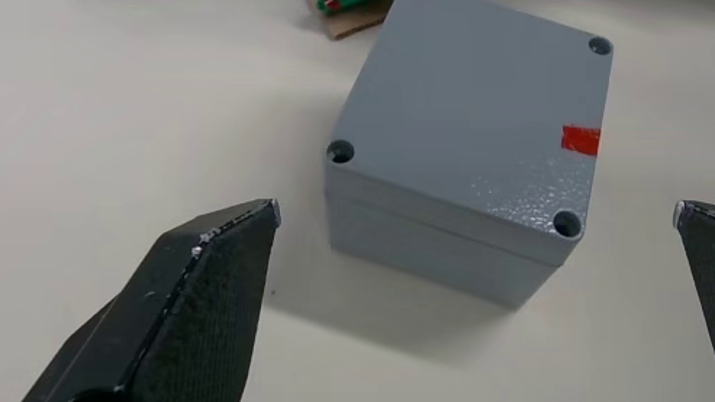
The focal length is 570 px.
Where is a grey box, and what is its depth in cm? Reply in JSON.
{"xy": [460, 173], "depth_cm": 15.4}
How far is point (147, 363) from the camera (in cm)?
5.8
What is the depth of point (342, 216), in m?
0.172
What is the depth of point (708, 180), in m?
0.238
